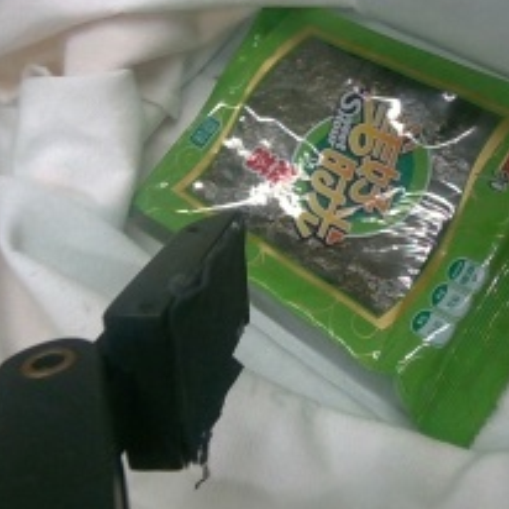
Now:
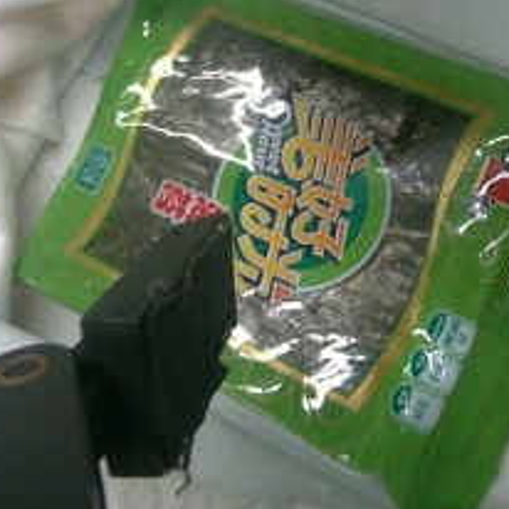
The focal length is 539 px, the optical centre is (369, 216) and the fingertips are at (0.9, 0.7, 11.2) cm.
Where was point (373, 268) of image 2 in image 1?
[411, 223]
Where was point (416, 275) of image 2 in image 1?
[444, 229]
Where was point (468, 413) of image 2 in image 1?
[475, 345]
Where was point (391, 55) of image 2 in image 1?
[443, 69]
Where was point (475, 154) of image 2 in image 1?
[502, 145]
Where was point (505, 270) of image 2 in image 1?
out of view
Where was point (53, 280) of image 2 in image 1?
[158, 208]
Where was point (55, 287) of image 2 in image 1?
[159, 213]
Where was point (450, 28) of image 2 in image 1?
[491, 52]
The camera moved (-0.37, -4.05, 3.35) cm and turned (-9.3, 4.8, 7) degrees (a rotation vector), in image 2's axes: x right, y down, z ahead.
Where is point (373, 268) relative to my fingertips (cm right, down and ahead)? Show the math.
Match in image 1: (411, 223)
Lens distortion: small
With the camera's turn undone = (411, 223) rotated by (9.3, -4.8, -7) degrees = (361, 133)
Disparity in y = 133 - 268 = -135 px
Pixels from centre = 133 - 216 = -83 px
Depth = (focal length × move down - pixels from centre × move ahead) / disparity = (539 × (-4.05) - (-83) × 3.35) / (-135) = (-2182.95 - (-278.05)) / (-135) = -1904.9 / (-135) = 14.1 cm
Right of the camera = (x - centre x) × depth / focal length = (373 - 369) × 14.1 / 539 = 0.1 cm
Down from the camera = (y - centre y) × depth / focal length = (268 - 216) × 14.1 / 539 = 1.4 cm
From the fingertips = (right, down, depth) - fingertips = (0.1, 1.4, 14.1) - (0.9, 0.7, 11.2) = (-0.8, 0.7, 2.9) cm
Is that point where the fingertips would close? no
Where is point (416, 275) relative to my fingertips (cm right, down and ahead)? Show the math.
Match in image 1: (444, 229)
Lens distortion: small
With the camera's turn undone = (444, 229) rotated by (9.3, -4.8, -7) degrees = (395, 135)
Disparity in y = 135 - 275 = -140 px
Pixels from centre = 135 - 216 = -81 px
Depth = (focal length × move down - pixels from centre × move ahead) / disparity = (539 × (-4.05) - (-81) × 3.35) / (-140) = (-2182.95 - (-271.35)) / (-140) = -1911.6 / (-140) = 13.7 cm
Right of the camera = (x - centre x) × depth / focal length = (416 - 369) × 13.7 / 539 = 1.2 cm
Down from the camera = (y - centre y) × depth / focal length = (275 - 216) × 13.7 / 539 = 1.5 cm
From the fingertips = (right, down, depth) - fingertips = (1.2, 1.5, 13.7) - (0.9, 0.7, 11.2) = (0.3, 0.8, 2.5) cm
Is that point where the fingertips would close? no
